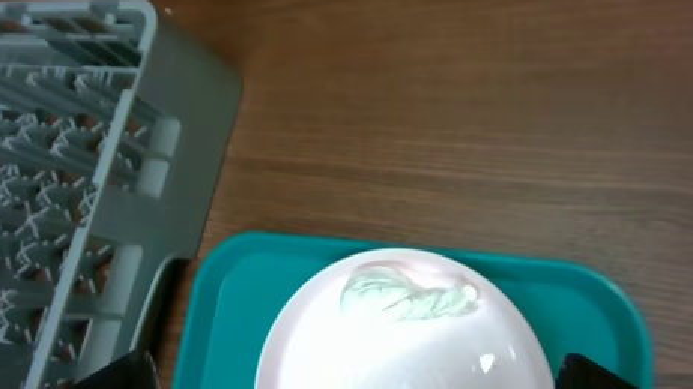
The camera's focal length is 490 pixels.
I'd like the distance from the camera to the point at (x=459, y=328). The camera is 0.298 m from the point at (x=459, y=328).
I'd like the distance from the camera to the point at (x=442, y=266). The camera is 0.303 m from the point at (x=442, y=266).
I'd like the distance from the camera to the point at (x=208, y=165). The camera is 0.394 m from the point at (x=208, y=165).
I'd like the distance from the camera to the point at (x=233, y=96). The camera is 0.414 m from the point at (x=233, y=96).
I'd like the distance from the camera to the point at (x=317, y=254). The camera is 0.353 m from the point at (x=317, y=254).
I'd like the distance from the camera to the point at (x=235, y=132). The camera is 0.415 m from the point at (x=235, y=132).
